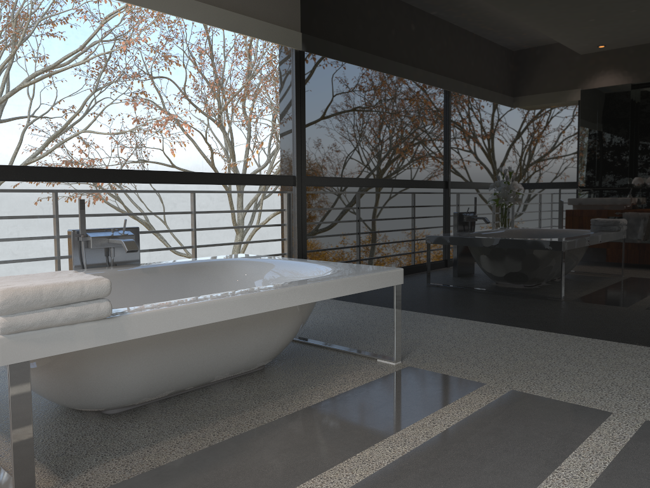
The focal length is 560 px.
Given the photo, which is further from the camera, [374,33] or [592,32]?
[374,33]

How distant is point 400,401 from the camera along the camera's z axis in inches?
95.3

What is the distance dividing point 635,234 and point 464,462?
2.10 meters

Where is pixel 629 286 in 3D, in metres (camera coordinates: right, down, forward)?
(1.79, 0.29, 3.31)

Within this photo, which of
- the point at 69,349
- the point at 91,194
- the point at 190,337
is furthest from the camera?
the point at 91,194

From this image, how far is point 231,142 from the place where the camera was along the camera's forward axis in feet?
62.7

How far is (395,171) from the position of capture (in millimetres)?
4373

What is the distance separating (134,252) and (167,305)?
1197 mm

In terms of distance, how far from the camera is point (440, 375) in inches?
109

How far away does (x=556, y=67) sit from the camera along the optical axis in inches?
139

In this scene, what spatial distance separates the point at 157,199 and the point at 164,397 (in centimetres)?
343

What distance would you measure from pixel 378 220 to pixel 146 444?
112 inches

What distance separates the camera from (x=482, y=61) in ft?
12.6

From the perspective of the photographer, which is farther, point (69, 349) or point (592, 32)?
point (592, 32)

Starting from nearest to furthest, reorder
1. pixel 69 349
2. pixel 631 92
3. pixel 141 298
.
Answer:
pixel 69 349 < pixel 141 298 < pixel 631 92

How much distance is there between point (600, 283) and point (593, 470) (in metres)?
1.88

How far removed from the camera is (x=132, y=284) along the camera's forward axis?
304 centimetres

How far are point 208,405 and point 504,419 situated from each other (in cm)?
122

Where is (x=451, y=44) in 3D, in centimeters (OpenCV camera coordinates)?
(90, -137, 399)

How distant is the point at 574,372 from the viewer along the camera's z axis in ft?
9.18

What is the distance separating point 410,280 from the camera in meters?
4.34

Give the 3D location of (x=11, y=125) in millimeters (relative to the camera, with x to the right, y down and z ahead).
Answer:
(-2601, -934, 4665)

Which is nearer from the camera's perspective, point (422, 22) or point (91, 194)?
point (422, 22)
